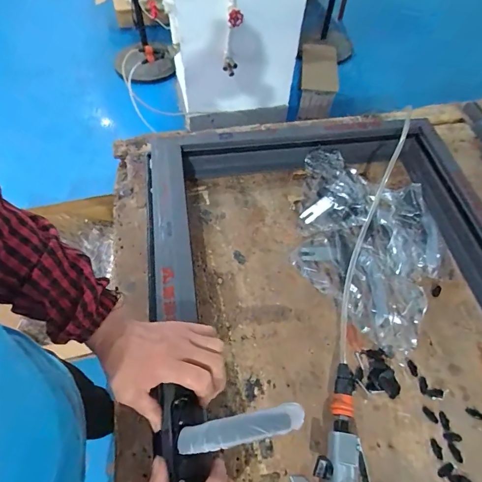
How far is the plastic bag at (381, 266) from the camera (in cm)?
57.3
